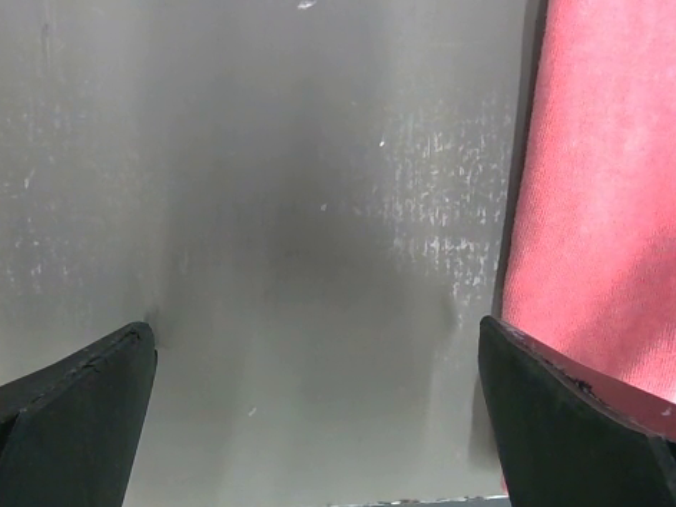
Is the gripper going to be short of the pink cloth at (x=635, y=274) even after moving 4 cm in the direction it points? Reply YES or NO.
NO
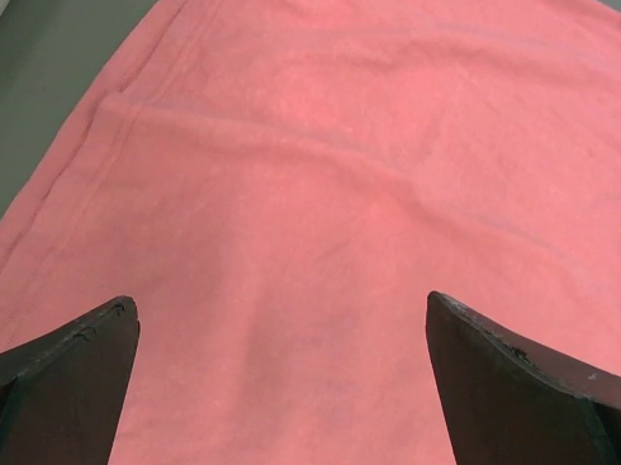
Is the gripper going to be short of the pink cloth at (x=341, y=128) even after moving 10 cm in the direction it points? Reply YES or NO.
YES
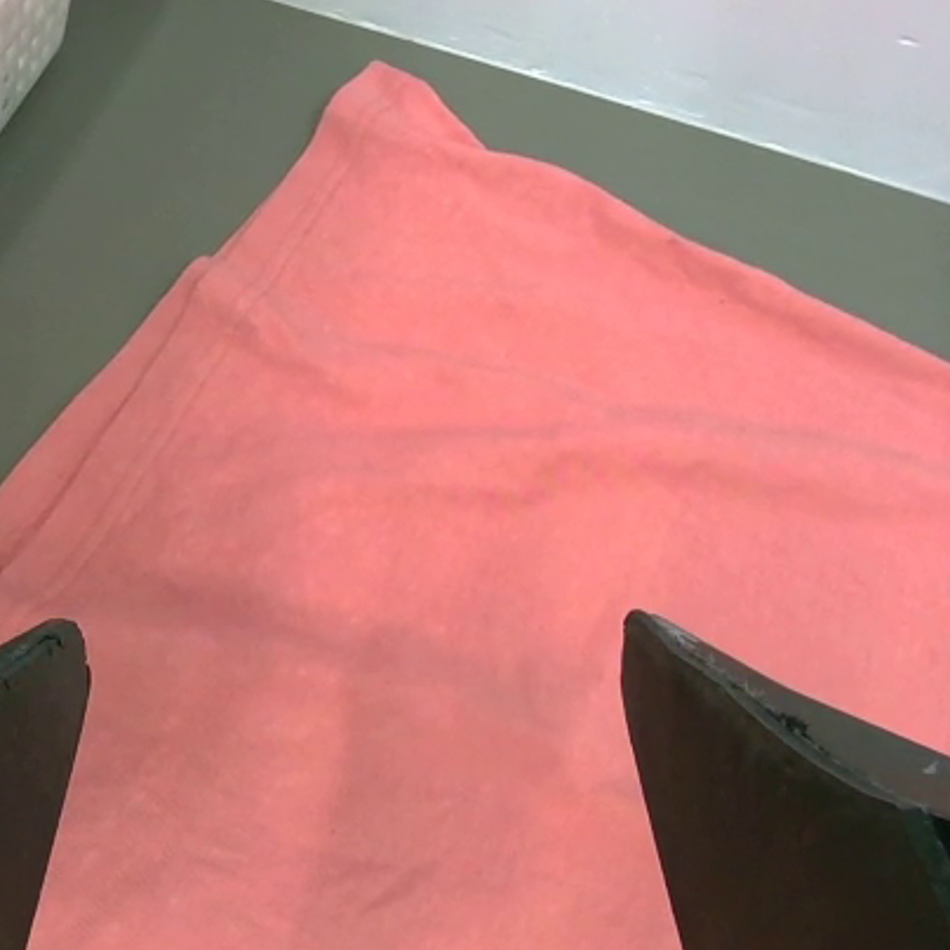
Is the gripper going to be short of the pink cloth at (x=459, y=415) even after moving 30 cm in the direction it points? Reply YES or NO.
NO
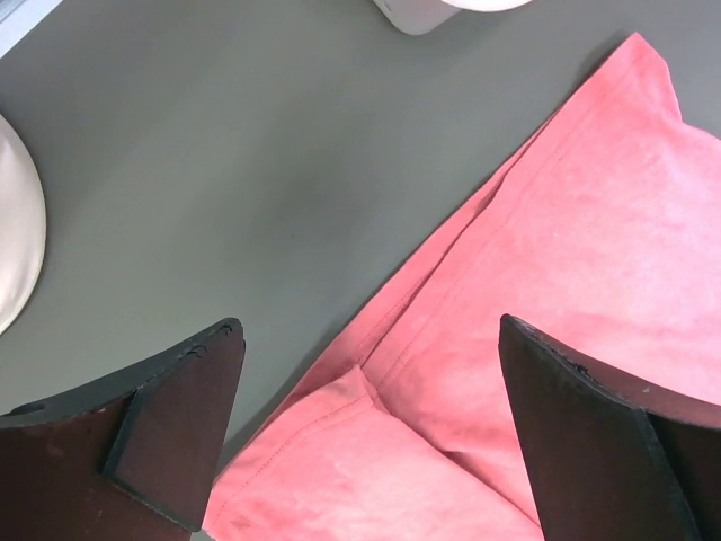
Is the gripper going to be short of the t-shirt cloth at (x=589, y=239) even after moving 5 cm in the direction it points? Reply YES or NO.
YES
